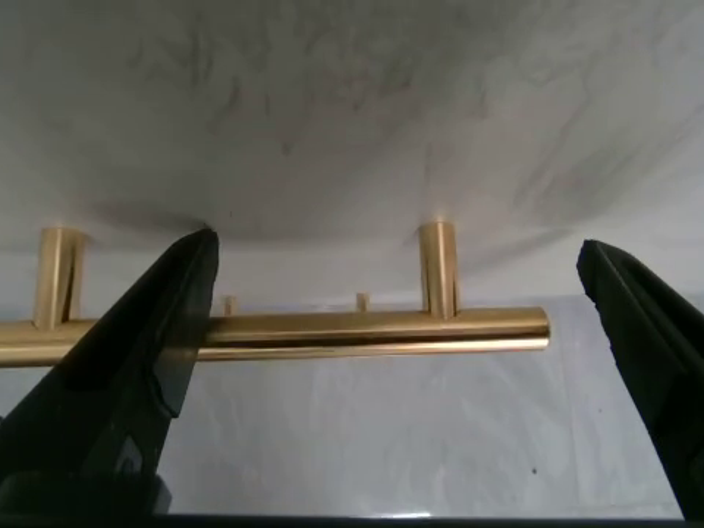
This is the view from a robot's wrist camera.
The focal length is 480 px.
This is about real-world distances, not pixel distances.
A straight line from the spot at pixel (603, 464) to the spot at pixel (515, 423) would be 4.2 inches long.
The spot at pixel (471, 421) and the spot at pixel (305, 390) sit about 7.2 inches from each other.
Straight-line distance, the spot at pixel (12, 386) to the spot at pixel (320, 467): 13.0 inches.
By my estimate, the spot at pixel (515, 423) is 20.3 inches from the camera.
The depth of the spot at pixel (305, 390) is 20.2 inches.
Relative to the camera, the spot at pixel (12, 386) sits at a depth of 19.9 inches.
